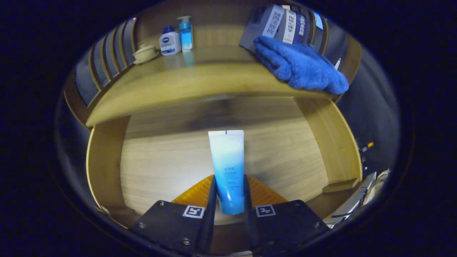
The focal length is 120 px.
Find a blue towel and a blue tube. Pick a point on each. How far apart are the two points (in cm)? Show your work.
Blue towel: pixel (297, 64), depth ≈ 11.5 cm
Blue tube: pixel (226, 139), depth ≈ 12.1 cm
Difference in the image plane ≈ 15.1 cm
Depth difference = 12.1 − 11.5 = 0.6 cm
Distance = √(difference in the image plane² + depth difference²) = √(15.1² + 0.6²) = 15.1 cm
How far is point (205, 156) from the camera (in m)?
0.216
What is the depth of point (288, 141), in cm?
24.5
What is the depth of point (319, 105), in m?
0.219
